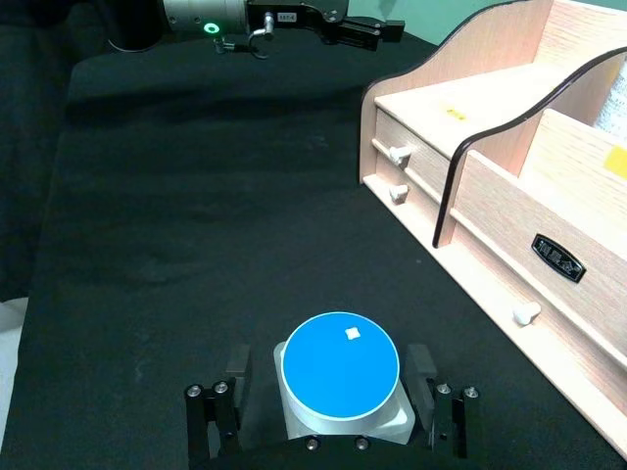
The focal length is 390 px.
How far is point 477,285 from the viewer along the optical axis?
0.266 metres

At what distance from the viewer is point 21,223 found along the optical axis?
88.6 cm

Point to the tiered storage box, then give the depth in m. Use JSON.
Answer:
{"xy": [510, 196], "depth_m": 0.216}

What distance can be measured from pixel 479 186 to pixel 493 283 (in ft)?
0.227

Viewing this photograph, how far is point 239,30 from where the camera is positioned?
37.3cm

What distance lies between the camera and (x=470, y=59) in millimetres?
331

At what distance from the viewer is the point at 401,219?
0.325 metres

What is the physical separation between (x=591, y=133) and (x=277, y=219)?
0.749ft

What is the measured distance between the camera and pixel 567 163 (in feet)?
0.779

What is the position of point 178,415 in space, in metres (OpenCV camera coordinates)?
(-0.075, 0.102, 0.217)

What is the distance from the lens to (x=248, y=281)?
28.7 cm

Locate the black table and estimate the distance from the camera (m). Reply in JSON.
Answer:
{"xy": [177, 196], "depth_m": 0.371}

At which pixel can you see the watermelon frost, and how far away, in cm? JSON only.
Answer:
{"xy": [340, 368], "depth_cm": 15.9}

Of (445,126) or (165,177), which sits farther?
(165,177)

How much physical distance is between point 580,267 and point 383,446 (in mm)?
146

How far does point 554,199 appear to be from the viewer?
254 millimetres

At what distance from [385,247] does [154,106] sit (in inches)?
15.79

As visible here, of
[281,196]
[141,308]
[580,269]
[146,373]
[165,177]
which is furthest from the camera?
[165,177]

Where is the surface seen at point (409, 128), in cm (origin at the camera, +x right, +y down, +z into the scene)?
(7.3, -7.9, 28.6)

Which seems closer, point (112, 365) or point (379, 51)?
point (112, 365)
